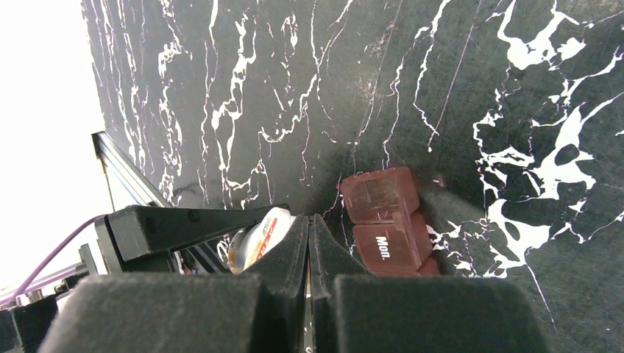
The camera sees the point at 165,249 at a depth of 0.146 m.
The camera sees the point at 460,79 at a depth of 0.149 m.
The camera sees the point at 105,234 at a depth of 0.132 m.
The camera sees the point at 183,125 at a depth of 0.356 m.
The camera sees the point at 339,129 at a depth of 0.208 m.
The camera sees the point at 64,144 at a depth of 0.583 m.
